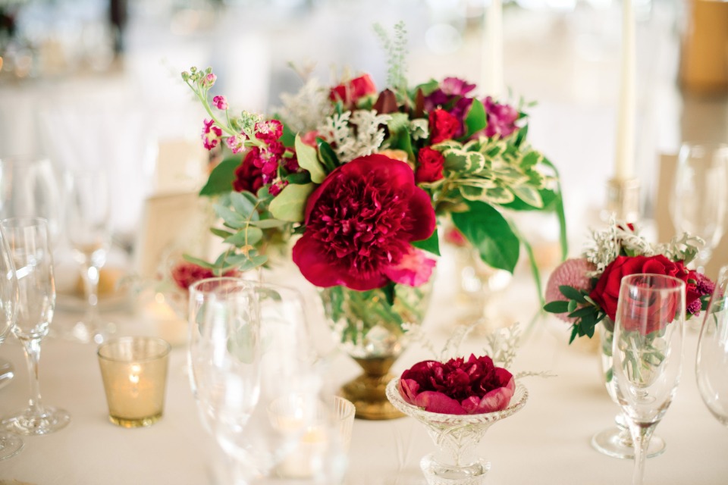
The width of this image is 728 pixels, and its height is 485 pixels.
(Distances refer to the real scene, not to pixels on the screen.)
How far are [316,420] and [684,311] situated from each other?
361 millimetres

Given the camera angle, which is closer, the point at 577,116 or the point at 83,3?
the point at 577,116

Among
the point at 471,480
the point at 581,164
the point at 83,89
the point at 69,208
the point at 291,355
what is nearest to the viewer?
the point at 291,355

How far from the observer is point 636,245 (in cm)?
88

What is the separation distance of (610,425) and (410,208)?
1.27 feet

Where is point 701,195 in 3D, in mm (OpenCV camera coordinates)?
(553, -76, 1273)

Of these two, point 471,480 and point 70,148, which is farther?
point 70,148

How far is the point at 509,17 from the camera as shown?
5129mm

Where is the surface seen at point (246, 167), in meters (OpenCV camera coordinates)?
(-0.14, -0.09, 0.94)

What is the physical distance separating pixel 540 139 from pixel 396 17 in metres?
4.00

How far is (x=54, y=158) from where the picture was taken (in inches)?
103

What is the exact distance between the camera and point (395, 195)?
831 mm

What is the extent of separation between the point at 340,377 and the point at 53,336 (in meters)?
0.48

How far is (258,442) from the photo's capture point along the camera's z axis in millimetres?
664

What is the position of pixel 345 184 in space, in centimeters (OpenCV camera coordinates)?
(-2, -6, 84)

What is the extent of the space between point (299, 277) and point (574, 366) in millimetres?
551

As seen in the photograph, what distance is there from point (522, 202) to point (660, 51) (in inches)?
143

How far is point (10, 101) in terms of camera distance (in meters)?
3.32

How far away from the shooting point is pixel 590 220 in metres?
1.58

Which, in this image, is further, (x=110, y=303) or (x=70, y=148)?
(x=70, y=148)

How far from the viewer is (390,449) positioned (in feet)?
2.99

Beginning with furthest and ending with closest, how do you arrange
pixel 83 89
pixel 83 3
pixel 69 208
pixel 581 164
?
pixel 83 3 > pixel 83 89 > pixel 581 164 > pixel 69 208

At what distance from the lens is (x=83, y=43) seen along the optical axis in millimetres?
5020
